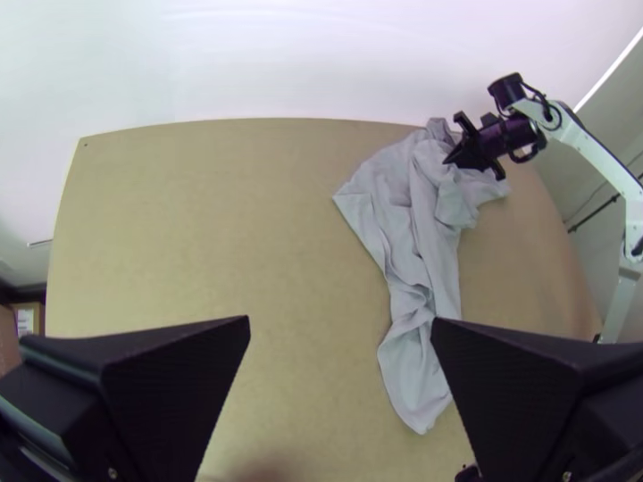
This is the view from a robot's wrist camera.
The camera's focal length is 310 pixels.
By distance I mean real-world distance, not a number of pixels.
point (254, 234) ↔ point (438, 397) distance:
15.1 inches
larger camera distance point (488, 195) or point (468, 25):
point (488, 195)
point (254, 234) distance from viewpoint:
18.4 inches
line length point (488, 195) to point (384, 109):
12.4 inches
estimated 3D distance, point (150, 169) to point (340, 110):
16.3 inches
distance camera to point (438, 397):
16.1 inches
